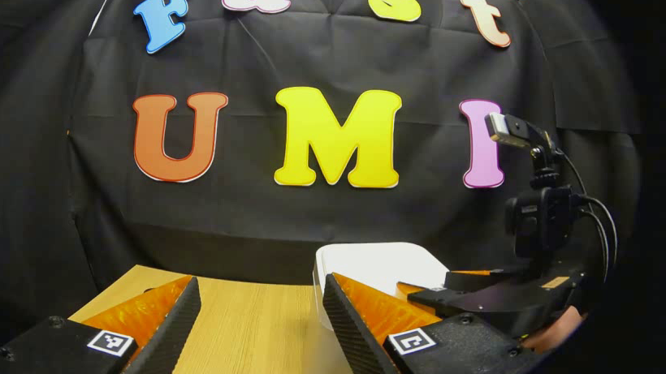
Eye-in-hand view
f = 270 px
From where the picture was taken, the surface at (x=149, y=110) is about sixty-five centimetres away.
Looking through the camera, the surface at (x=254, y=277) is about eighty-one centimetres away.
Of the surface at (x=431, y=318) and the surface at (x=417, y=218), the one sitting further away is the surface at (x=417, y=218).
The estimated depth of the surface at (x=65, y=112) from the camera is forty-eight centimetres.
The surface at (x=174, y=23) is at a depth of sixty-one centimetres.
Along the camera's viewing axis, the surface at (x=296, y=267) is eighty-three centimetres out.
